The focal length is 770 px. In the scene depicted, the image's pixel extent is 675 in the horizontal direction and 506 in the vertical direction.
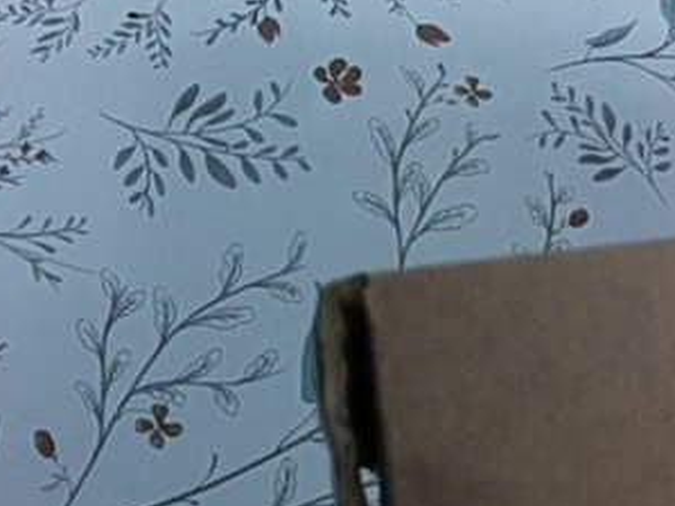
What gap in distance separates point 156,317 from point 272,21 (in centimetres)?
11.0

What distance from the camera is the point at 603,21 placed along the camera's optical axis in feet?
0.899

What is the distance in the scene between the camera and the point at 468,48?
0.860ft

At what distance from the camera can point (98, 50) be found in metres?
0.247

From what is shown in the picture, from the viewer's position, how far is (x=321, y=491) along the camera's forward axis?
20.4cm

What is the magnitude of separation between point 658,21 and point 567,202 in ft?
0.321

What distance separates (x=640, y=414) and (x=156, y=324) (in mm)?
177

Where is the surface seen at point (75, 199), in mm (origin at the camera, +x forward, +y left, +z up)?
(227, 81, 16)

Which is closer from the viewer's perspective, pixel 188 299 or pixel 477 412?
pixel 477 412

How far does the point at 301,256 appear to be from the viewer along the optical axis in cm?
22.8

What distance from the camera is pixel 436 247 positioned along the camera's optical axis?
233 mm

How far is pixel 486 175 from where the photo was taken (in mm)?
244

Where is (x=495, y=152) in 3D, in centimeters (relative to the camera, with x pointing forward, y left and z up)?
(24.8, -5.2, 3.3)

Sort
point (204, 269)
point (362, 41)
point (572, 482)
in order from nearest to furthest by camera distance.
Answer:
1. point (572, 482)
2. point (204, 269)
3. point (362, 41)

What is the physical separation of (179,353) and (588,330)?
0.554ft

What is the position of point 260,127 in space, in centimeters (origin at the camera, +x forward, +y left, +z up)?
(24.2, 2.5, 4.0)

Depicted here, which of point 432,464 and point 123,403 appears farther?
point 123,403

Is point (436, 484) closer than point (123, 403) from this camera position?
Yes

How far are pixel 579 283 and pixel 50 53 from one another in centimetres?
23.0

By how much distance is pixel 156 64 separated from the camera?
247 mm

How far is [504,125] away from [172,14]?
12.0cm

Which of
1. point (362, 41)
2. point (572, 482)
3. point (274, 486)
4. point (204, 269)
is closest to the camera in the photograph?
point (572, 482)

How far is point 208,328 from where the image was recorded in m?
0.217
